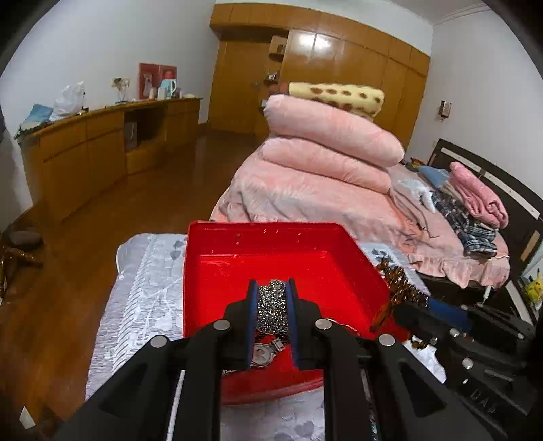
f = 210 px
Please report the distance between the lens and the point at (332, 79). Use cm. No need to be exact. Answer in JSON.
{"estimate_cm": 237}
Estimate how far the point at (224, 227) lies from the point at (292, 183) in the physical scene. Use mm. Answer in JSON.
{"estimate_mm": 528}
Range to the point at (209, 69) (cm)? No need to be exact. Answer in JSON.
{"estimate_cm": 268}
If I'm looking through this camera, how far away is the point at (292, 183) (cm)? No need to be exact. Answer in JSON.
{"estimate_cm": 77}
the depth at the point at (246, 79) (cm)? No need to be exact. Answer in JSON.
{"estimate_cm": 286}
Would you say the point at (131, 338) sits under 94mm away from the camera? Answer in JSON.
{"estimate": false}
